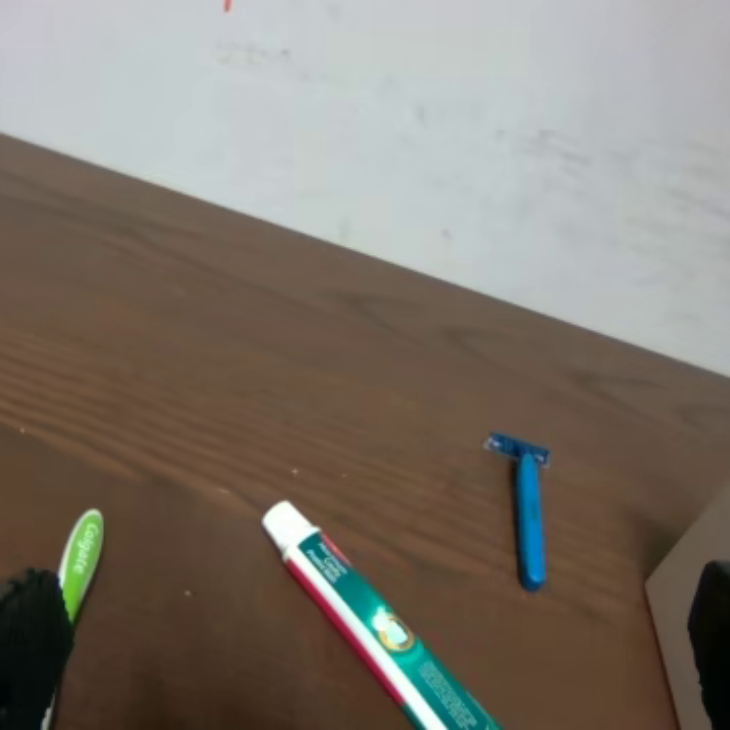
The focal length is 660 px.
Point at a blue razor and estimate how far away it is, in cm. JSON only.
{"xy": [532, 455], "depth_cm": 40.2}
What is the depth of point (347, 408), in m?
0.411
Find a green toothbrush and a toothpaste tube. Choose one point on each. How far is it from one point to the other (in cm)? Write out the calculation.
Green toothbrush: pixel (82, 554), depth ≈ 26.1 cm
Toothpaste tube: pixel (420, 682), depth ≈ 25.4 cm
Offset across the image ≈ 14.2 cm
Depth offset = 26.1 - 25.4 = 0.7 cm
Total distance = sqrt(offset across the image^2 + depth offset^2) = sqrt(14.2^2 + 0.7^2) = 14.2 cm
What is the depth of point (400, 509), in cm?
35.1
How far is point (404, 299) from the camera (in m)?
0.559
